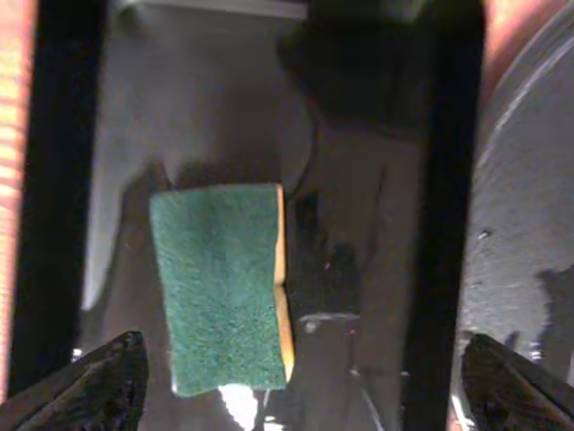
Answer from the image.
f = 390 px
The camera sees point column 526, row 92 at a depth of 20 cm.
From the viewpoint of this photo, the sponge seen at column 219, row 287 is 17 cm away.
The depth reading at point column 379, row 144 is 20 cm.
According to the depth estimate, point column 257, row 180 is 20 cm from the camera.
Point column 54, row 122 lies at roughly 18 cm from the camera.
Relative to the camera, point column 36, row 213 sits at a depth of 17 cm.
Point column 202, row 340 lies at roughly 17 cm from the camera.
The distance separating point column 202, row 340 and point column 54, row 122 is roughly 12 cm.
